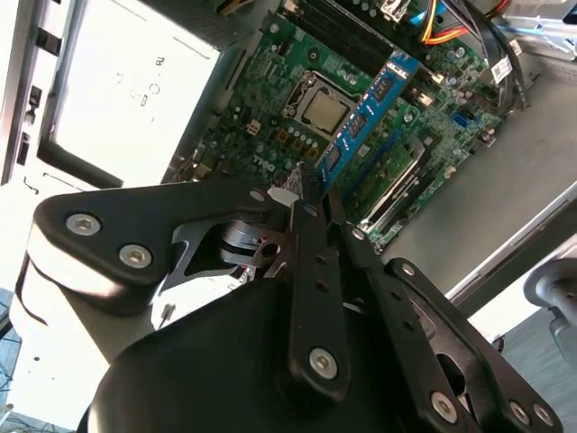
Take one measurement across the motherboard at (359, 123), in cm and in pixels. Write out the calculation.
Real size ≈ 25.1 cm
Opposite edges: (236, 80), (463, 160)
Apparent size = sqrt((463 - 236)^2 + (160 - 80)^2) = 241 px
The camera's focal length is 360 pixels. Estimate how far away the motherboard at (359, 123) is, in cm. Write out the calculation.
Depth = focal length * real size / apparent size = 360 * 25.1 / 241 = 37.5 cm
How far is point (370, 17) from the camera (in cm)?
31.2
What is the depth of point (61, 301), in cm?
7.2
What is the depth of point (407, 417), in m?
0.07
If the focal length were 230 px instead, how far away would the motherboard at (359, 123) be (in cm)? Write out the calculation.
Depth = focal length * real size / apparent size = 230 * 25.1 / 241 = 24.0 cm
